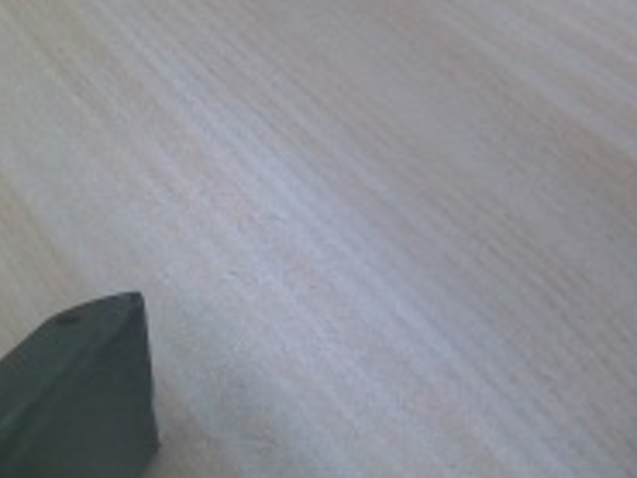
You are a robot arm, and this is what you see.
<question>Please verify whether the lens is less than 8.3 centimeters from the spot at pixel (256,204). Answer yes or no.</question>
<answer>No</answer>
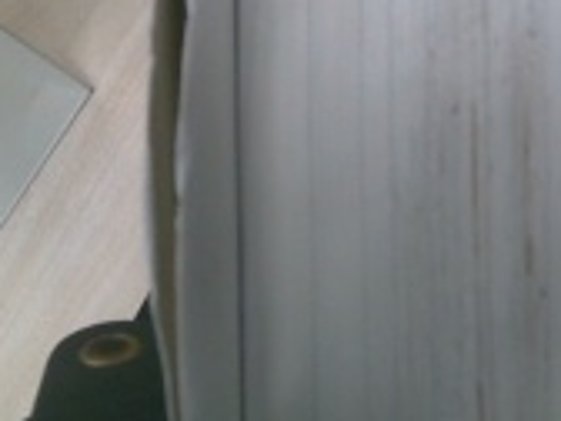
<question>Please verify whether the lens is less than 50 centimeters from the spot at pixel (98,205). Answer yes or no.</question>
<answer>Yes</answer>
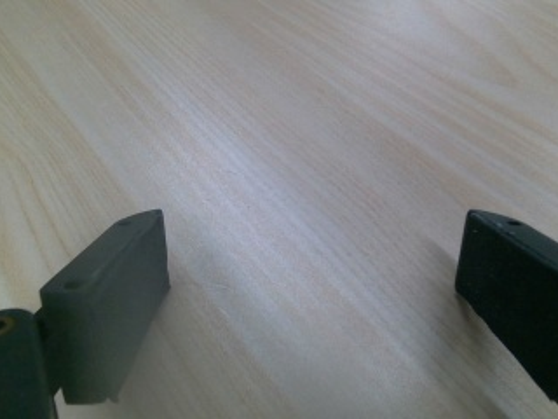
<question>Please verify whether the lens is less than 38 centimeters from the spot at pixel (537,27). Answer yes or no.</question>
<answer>Yes</answer>
